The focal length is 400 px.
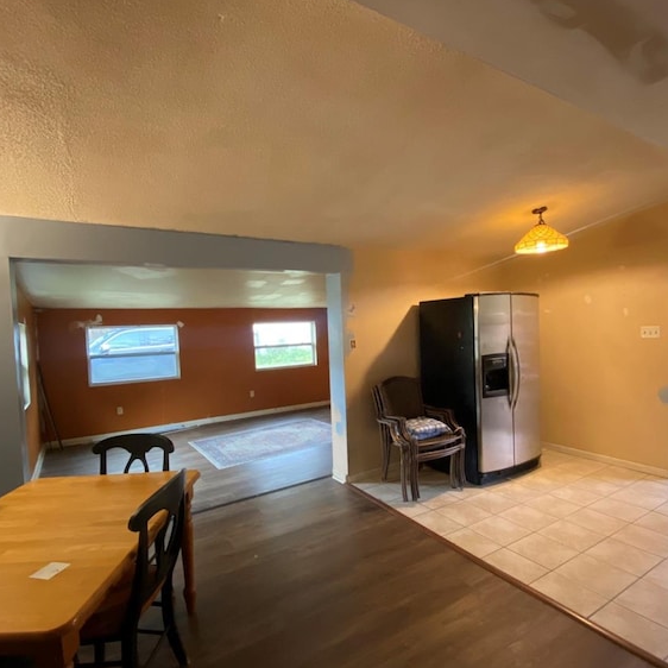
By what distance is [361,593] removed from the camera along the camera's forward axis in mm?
2190

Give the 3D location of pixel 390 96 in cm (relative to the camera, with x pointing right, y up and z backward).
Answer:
(26, 105, -179)

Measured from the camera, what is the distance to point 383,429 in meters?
3.77

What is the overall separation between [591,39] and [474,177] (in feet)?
4.70

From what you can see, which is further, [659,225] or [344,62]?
[659,225]

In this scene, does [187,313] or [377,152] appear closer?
[377,152]

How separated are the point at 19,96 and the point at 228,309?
5.55m

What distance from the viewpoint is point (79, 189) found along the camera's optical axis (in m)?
2.20

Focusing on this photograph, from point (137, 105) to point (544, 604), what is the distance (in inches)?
119

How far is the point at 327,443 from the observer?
5245mm

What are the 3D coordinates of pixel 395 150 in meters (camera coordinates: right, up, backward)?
(0.34, 1.01, -2.20)

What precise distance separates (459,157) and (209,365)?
5.59 metres

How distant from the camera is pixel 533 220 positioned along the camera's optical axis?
11.8 ft

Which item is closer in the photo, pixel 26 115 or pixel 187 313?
pixel 26 115

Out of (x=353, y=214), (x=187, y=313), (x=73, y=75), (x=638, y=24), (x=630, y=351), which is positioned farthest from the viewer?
(x=187, y=313)

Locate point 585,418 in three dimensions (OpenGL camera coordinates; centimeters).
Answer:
(268, -91, -409)

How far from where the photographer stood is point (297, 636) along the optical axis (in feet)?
6.26

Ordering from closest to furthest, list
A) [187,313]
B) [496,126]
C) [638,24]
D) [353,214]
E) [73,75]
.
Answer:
[638,24]
[73,75]
[496,126]
[353,214]
[187,313]

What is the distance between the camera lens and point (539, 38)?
1.18m

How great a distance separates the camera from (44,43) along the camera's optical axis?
1.35 m

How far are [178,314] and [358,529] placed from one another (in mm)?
4948

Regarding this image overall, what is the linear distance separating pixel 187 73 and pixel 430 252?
3.11 m

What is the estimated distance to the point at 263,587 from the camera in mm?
2305
